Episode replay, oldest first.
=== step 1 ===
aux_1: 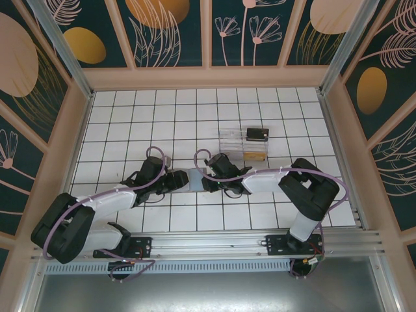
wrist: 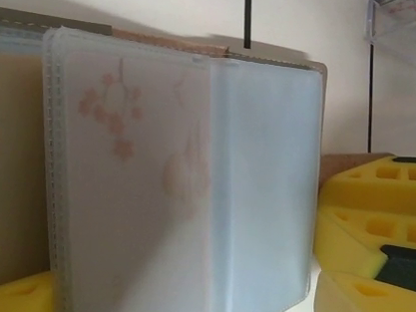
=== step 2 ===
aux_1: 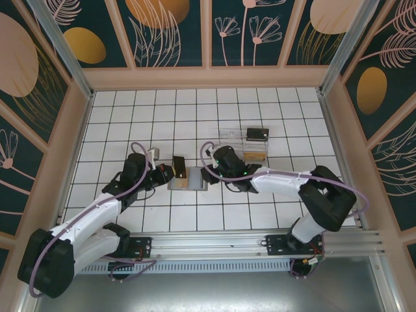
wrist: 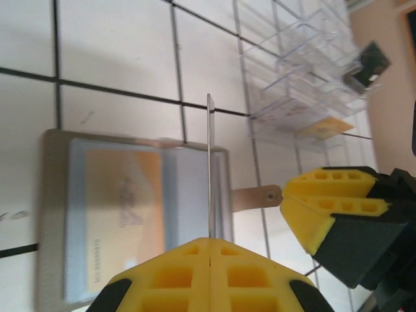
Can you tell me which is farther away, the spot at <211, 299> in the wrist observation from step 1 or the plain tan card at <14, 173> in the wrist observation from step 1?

the spot at <211, 299> in the wrist observation from step 1

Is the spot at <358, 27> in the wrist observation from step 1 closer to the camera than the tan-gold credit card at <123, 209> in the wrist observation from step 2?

no

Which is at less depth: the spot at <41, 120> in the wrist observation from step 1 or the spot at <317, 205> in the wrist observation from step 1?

the spot at <41, 120> in the wrist observation from step 1

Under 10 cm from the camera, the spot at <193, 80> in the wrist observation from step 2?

no

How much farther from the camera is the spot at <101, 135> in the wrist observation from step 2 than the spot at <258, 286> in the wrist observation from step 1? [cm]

3 cm

